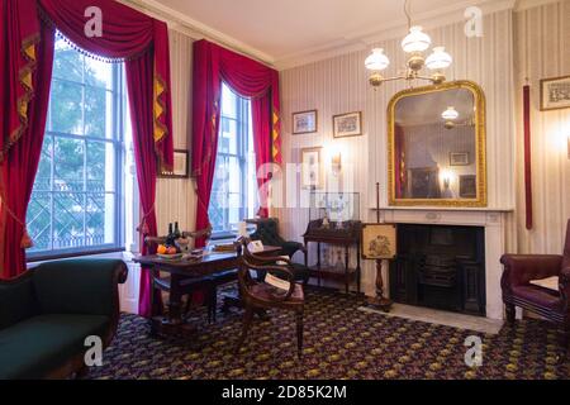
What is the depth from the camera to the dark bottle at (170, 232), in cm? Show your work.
Opposite edges: (169, 222), (169, 245)
True size across the line of sight ≈ 22.6 cm
Size in the image = 245 - 222 = 23 px
Focal length ≈ 350 px
Distance from the camera = focal length · true size / size in the image = 350 · 22.6 / 23 = 343.9 cm
